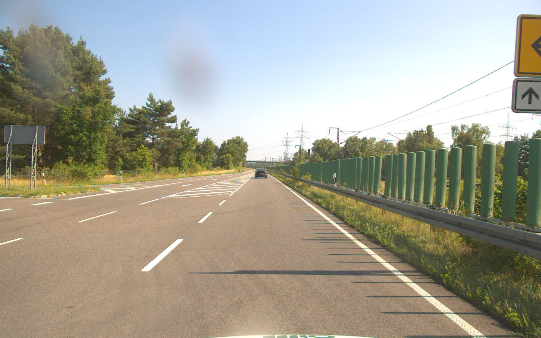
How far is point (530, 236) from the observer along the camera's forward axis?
19.2 feet

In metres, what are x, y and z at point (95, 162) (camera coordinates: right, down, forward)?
(-16.98, -0.30, 43.01)

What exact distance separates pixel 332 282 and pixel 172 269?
8.13 feet

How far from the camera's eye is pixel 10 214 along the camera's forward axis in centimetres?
1464

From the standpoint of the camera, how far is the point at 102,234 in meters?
10.4

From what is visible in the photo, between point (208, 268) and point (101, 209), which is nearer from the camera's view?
point (208, 268)

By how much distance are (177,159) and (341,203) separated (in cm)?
6385

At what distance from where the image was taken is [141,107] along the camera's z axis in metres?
70.0

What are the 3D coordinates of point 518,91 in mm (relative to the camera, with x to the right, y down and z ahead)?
(3736, -1086, 6978)

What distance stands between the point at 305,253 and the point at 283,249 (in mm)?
521

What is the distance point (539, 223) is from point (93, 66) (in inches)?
2008

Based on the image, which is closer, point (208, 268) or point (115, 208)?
point (208, 268)

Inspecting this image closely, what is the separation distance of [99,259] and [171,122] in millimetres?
63277

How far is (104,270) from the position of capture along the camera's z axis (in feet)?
22.2

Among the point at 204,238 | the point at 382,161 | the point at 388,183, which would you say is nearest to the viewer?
the point at 204,238

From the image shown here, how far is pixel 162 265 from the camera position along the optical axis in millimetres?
7208

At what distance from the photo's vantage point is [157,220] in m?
13.3

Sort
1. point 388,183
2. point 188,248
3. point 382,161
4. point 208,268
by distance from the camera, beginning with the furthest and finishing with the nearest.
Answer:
point 382,161, point 388,183, point 188,248, point 208,268

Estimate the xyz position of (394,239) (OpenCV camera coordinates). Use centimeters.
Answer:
(241, 141, 917)

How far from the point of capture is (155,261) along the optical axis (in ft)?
24.6

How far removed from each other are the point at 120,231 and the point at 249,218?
167 inches

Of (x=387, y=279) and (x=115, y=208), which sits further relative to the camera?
(x=115, y=208)

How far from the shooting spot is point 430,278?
6.57 meters
